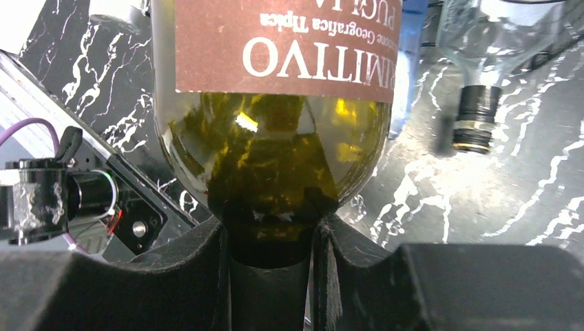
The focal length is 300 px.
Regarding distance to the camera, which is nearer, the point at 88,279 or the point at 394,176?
the point at 88,279

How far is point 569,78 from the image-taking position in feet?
0.887

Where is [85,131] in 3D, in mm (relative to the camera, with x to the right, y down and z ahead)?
(-299, -54, 426)

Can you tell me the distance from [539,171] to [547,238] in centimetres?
6.3

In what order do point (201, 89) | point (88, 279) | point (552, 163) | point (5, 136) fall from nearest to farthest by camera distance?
point (88, 279), point (201, 89), point (552, 163), point (5, 136)

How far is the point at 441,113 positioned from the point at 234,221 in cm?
27.9

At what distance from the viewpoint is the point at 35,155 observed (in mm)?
455

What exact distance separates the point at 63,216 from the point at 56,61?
10.88 inches

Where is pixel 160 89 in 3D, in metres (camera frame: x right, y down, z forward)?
(-0.033, -0.020, 0.075)

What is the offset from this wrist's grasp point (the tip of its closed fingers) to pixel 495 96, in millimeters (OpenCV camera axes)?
(167, -74, 83)

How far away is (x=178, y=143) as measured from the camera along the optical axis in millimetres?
77

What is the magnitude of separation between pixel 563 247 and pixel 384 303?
334 mm

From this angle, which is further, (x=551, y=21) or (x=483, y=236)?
(x=483, y=236)

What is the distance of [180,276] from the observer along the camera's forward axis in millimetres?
62

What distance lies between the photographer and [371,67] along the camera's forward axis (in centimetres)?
7.2

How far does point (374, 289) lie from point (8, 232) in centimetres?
36.4

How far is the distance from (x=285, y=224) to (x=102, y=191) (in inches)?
14.61

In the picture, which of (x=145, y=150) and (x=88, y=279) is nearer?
(x=88, y=279)

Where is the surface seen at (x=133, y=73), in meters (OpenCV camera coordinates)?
(-0.216, -0.129, 0.402)

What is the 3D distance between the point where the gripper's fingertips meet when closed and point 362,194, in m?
0.191

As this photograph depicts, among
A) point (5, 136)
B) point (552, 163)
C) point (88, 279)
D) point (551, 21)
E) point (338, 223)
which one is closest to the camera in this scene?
point (88, 279)

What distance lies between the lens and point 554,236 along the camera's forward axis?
273mm

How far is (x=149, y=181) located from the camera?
1.305 feet

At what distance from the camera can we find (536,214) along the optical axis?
27.7cm

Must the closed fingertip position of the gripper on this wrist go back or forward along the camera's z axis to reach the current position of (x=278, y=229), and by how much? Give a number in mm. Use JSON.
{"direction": "back", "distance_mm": 64}

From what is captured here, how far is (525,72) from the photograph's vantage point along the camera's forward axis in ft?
0.917

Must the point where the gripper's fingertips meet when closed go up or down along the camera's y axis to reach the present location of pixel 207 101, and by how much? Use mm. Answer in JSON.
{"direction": "up", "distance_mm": 33}
